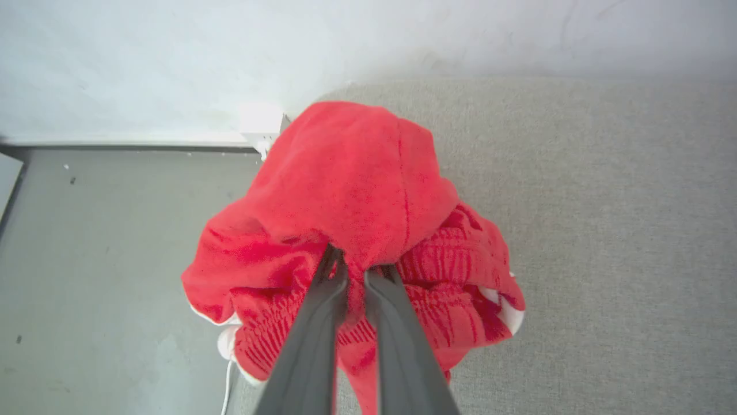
Which is closer to the camera if you compare point (576, 395) and point (639, 70)?
Answer: point (576, 395)
Tell me the distance from the camera to point (437, 13). A rough figure will do.
Answer: approx. 318mm
Distance of point (483, 200) from the lens? A rough figure will do.
Answer: approx. 261mm
I'd like the distance from the camera to point (580, 261). A rough figure will do.
Answer: approx. 224mm
Does point (679, 260) lie beyond 130mm of the camera?
Answer: yes
